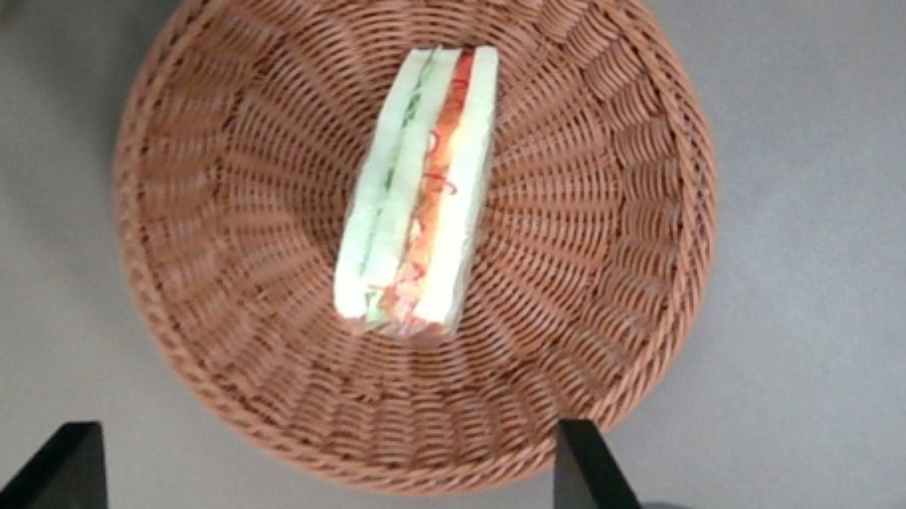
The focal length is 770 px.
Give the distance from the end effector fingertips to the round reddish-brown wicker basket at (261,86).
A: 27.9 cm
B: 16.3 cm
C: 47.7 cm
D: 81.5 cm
A

